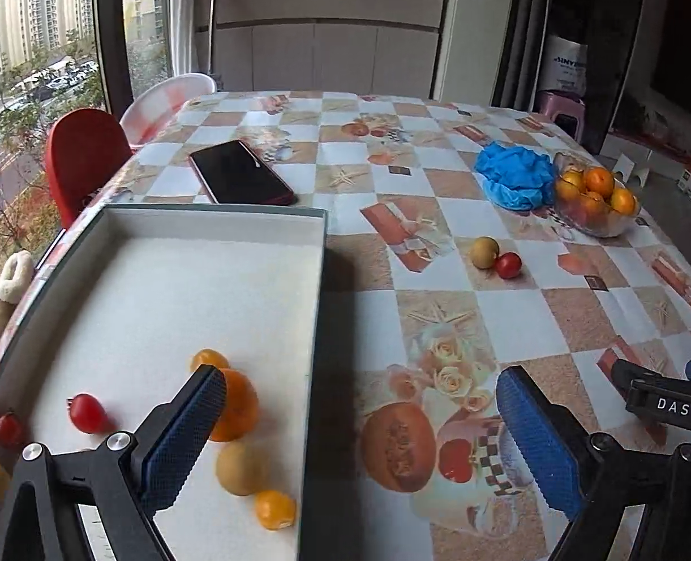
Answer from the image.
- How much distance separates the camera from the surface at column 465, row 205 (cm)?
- roughly 34.3 cm
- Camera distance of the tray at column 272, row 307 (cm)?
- roughly 23.3 cm
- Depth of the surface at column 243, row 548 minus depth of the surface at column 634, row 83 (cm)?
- roughly -141.9 cm
